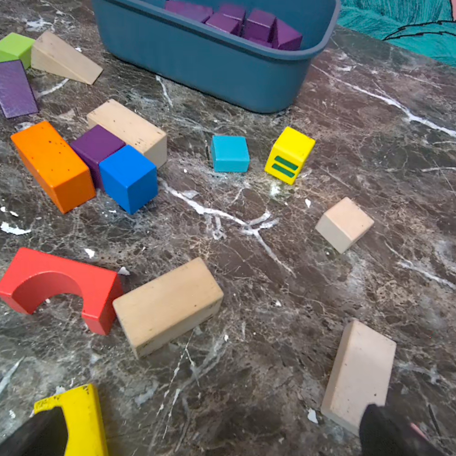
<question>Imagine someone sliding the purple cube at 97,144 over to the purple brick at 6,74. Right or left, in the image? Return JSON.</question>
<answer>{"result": "left"}</answer>
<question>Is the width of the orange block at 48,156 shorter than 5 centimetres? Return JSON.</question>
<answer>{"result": true}</answer>
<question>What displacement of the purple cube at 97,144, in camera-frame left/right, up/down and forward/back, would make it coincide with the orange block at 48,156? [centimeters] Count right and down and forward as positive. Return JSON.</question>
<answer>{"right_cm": -3.1, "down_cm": 1.1, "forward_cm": -1.1}</answer>
